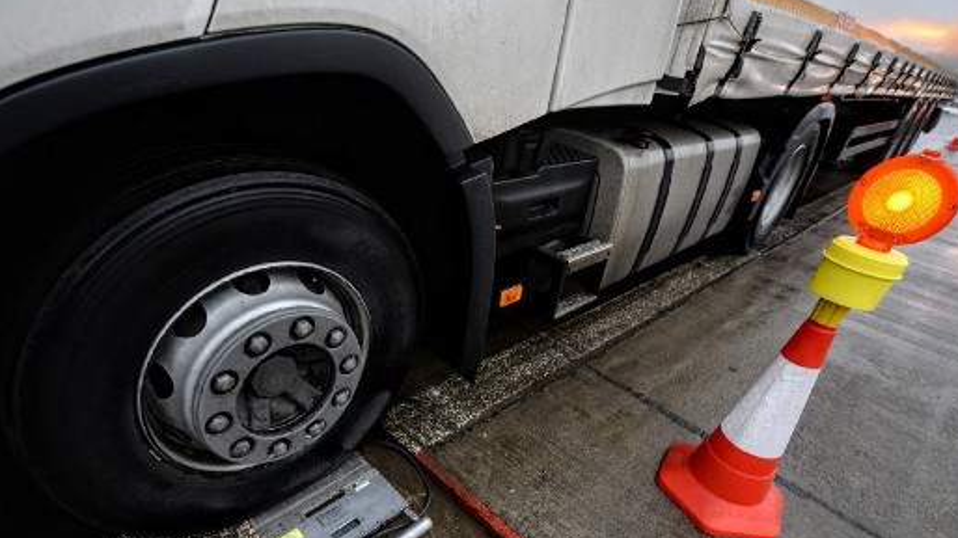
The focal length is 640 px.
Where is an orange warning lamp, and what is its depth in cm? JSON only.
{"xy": [904, 200], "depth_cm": 109.6}
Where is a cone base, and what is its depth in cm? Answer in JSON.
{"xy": [714, 505], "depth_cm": 139.8}
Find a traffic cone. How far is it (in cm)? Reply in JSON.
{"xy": [791, 380], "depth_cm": 129.3}
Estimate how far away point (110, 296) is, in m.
0.885
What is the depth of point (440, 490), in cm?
138.8
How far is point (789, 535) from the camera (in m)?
1.390
